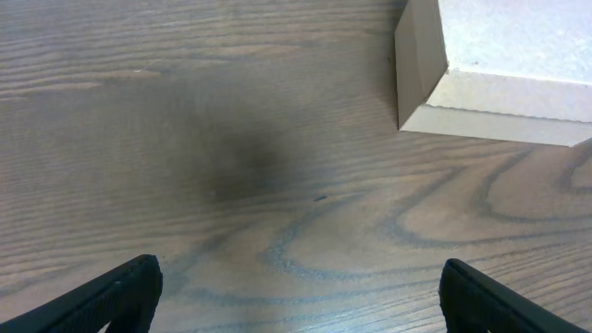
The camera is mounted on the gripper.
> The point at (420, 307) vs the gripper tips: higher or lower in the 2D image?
lower
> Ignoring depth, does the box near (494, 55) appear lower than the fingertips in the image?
no
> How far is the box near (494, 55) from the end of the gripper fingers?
22.5 cm
